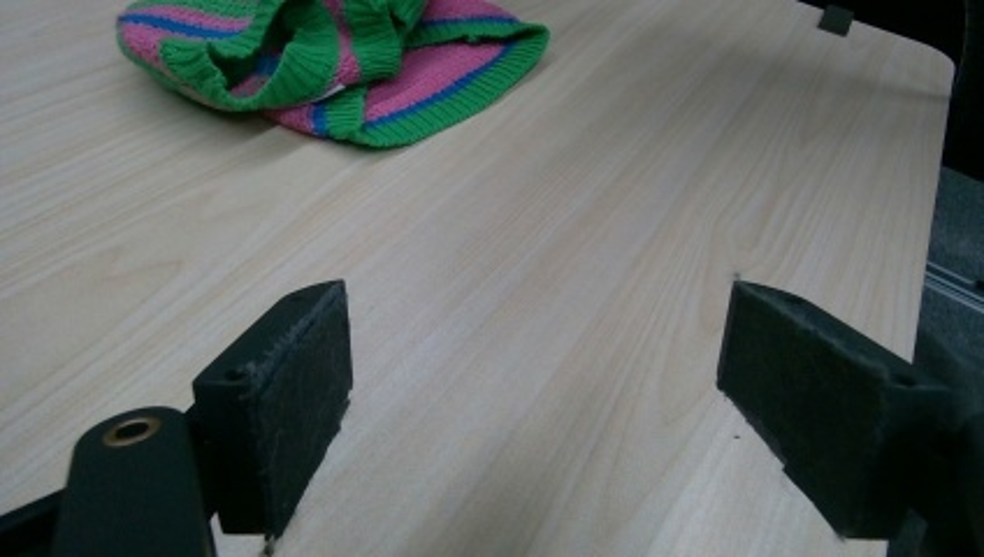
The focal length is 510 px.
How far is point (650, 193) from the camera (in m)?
0.232
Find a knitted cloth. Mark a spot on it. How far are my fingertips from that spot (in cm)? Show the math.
Where the fingertips would meet: pixel (535, 312), depth ≈ 11.4 cm
Knitted cloth: pixel (367, 73), depth ≈ 23.9 cm
Ahead = object depth - fingertip depth = 23.9 - 11.4 = 12.5 cm
Right of the fingertips ≈ -6.9 cm
Down from the fingertips ≈ -10.5 cm
Total distance = √(ahead² + right² + down²) = √(12.5² + (-6.9)² + (-10.5)²) = 17.7 cm
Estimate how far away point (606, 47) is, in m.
0.313
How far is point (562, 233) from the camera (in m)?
0.210
